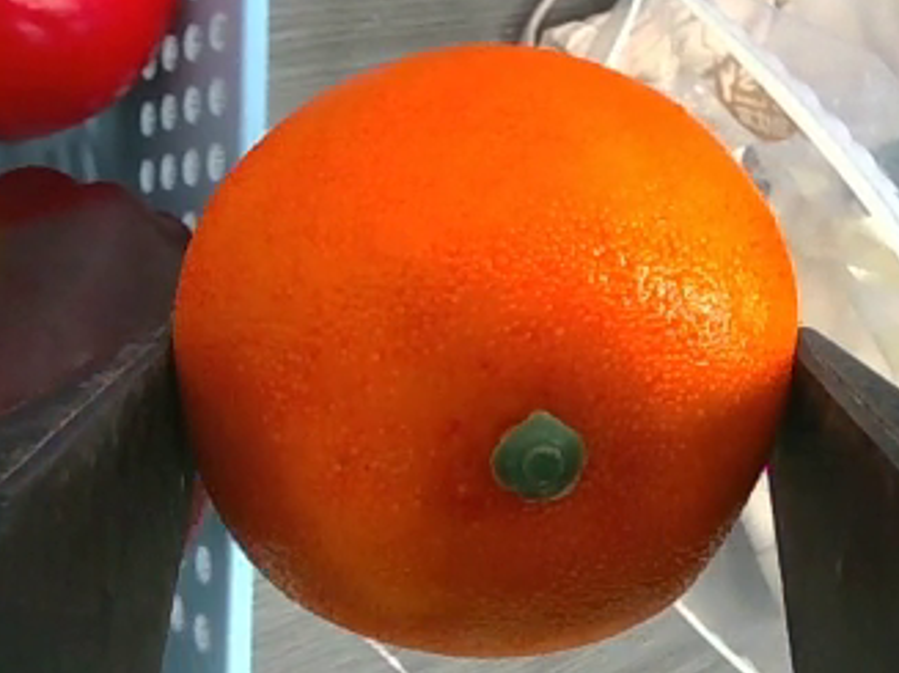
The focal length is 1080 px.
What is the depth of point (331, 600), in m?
0.123
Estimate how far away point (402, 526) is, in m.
0.114
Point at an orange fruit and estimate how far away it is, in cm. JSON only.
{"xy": [485, 314], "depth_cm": 11.0}
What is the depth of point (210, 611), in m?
0.231
